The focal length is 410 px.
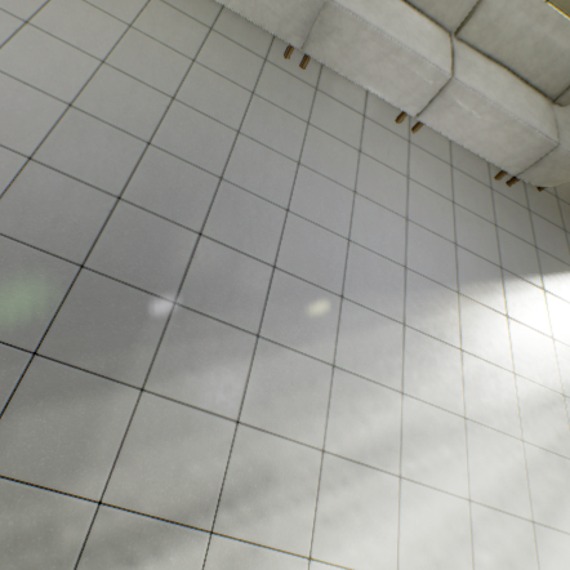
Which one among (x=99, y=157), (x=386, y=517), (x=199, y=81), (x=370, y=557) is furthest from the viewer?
(x=199, y=81)

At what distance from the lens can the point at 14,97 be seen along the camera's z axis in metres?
2.33

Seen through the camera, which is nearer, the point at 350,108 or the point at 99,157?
the point at 99,157

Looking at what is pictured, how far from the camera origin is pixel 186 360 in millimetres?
2061

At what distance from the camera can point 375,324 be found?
277cm

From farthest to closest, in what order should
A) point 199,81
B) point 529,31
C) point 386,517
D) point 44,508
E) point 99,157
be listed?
1. point 529,31
2. point 199,81
3. point 99,157
4. point 386,517
5. point 44,508

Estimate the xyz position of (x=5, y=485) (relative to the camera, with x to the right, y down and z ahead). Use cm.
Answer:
(-109, 78, 149)

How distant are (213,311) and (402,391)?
50.9 inches

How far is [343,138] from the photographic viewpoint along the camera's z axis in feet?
11.8

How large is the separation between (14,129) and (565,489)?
4095 millimetres

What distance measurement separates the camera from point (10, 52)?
2460 millimetres

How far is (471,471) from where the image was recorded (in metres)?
2.56

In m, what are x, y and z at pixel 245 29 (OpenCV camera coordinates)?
(-0.36, -2.22, 3.70)

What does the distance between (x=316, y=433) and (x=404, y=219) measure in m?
1.98

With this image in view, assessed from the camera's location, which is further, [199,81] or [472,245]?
[472,245]

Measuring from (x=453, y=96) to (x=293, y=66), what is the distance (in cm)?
140

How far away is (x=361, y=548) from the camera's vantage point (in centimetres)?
202

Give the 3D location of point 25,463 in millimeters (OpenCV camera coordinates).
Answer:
(-1050, 722, 1550)

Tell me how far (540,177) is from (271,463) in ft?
12.9

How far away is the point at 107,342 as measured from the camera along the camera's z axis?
1922 mm

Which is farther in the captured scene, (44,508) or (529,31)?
(529,31)

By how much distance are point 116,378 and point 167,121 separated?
70.1 inches

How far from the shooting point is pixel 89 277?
79.9 inches
